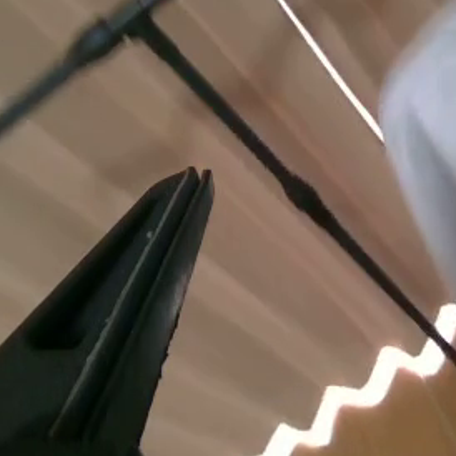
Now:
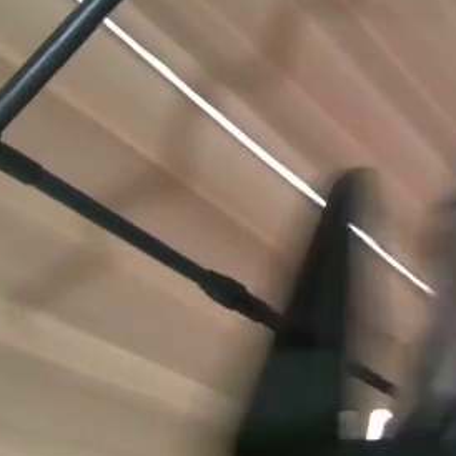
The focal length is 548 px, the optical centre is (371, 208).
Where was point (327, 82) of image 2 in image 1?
[414, 29]
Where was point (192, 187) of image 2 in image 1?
[272, 105]
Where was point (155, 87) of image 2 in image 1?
[261, 4]
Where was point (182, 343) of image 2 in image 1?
[234, 249]
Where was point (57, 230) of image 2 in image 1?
[149, 121]
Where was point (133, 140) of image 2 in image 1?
[231, 51]
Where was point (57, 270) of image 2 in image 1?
[142, 158]
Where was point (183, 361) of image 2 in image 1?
[232, 266]
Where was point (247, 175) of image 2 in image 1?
[324, 103]
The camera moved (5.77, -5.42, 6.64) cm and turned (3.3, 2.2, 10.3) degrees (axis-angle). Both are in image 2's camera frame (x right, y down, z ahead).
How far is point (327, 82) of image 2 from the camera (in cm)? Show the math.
Match in image 1: (414, 29)
Lens distortion: small
Without the rotation = (414, 29) rotated by (-3.3, -2.2, -10.3) degrees = (363, 61)
Parallax in x = 363 − 327 = 36 px
Pixels from centre = 363 − 371 = -8 px
Depth = (focal length × move right − pixels from centre × move ahead) ÷ parallax = (548 × 5.77 − (-8) × 6.64) ÷ 36 = (3161.96 − (-53.12)) ÷ 36 = 3215.08 ÷ 36 = 89.3 cm
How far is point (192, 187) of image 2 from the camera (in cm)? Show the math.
Match in image 1: (272, 105)
Lens distortion: small
Without the rotation = (272, 105) rotated by (-3.3, -2.2, -10.3) degrees = (237, 158)
Parallax in x = 237 − 192 = 45 px
Pixels from centre = 237 − 371 = -134 px
Depth = (focal length × move right − pixels from centre × move ahead) ÷ parallax = (548 × 5.77 − (-134) × 6.64) ÷ 45 = (3161.96 − (-889.76)) ÷ 45 = 4051.72 ÷ 45 = 90.0 cm
